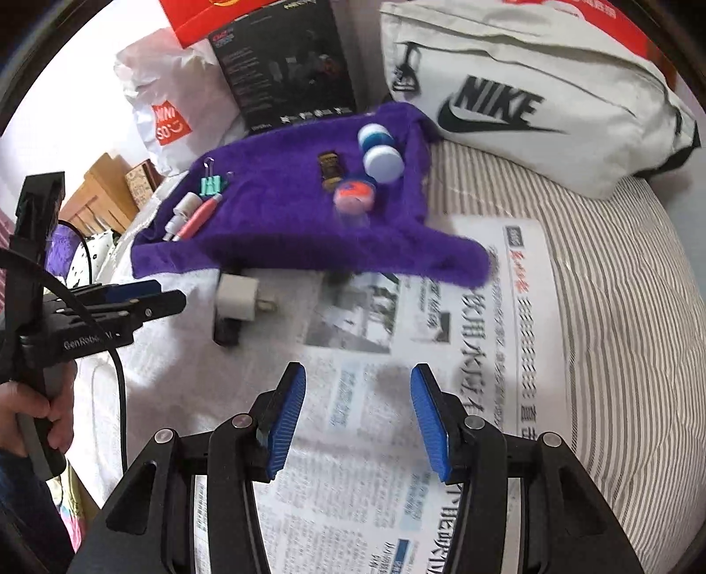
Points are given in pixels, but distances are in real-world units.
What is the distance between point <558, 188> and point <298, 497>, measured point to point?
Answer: around 0.352 m
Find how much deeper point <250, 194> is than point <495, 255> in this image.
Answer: around 0.106 m
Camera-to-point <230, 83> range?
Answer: around 0.310 m
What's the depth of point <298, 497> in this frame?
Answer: around 0.124 m
